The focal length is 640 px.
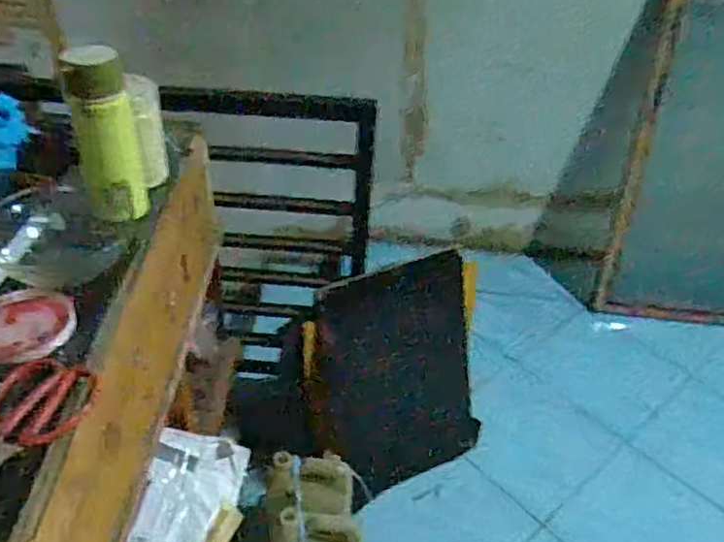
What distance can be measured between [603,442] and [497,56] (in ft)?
3.00

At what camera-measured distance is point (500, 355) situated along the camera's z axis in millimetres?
1648

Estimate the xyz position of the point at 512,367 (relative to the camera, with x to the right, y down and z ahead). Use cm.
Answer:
(38.8, 25.0, 164.7)

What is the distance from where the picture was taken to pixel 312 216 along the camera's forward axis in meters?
1.42

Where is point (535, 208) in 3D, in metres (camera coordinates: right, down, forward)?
(0.412, -0.148, 1.533)

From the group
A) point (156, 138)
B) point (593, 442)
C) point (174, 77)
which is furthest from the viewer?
point (593, 442)

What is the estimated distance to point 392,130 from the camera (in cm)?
147.0

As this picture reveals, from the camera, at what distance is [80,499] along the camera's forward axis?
62.1 centimetres

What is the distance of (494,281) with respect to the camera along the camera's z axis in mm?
1659

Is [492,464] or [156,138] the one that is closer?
[156,138]

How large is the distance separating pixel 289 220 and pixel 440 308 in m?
0.45

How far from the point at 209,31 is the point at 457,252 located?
75.2cm

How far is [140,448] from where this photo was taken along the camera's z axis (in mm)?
770

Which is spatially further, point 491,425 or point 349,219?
point 491,425

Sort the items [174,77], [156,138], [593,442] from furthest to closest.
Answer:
1. [593,442]
2. [174,77]
3. [156,138]

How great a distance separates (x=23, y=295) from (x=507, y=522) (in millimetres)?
1244

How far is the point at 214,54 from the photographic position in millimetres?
1326

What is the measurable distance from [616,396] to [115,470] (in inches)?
46.48

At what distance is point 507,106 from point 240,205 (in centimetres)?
61.7

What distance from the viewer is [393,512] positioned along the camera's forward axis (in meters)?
1.46

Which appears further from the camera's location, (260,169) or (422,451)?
(422,451)

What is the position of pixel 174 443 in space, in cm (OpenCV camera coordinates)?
(-31.5, 29.0, 105.5)

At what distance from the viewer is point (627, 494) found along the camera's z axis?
1.47 m
